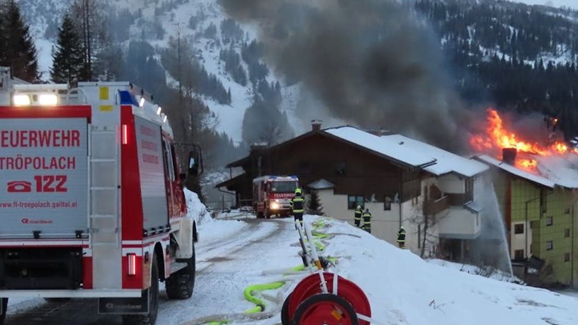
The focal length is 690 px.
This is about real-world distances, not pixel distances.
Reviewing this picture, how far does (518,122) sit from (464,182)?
14196 millimetres

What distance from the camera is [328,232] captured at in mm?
18739

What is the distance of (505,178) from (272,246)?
39487mm

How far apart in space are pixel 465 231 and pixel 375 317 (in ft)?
138

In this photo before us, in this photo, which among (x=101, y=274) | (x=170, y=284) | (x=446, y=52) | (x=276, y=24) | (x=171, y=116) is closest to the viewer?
(x=101, y=274)

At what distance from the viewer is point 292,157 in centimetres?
4898

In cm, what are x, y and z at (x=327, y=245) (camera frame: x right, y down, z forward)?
(88, 186, 1536)

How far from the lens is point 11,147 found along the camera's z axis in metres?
7.36

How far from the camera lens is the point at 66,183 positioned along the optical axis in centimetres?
737

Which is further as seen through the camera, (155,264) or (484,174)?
(484,174)

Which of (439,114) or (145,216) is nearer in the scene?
(145,216)

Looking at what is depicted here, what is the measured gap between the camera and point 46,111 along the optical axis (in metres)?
7.36

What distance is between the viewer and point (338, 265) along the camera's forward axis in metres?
11.5

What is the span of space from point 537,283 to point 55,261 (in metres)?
47.7

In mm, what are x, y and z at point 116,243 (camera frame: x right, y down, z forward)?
(-1816, 848, 7287)

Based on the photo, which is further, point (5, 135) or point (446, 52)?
point (446, 52)

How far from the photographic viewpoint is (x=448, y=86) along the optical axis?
58.7 m

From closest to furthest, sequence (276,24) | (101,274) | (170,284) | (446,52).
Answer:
(101,274), (170,284), (276,24), (446,52)

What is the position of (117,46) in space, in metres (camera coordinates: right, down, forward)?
(-18.15, -12.26, 73.31)

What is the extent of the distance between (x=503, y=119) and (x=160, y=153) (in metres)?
53.8

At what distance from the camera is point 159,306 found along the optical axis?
9647 mm

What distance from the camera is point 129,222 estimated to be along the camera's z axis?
7.32 metres

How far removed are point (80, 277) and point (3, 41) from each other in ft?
129
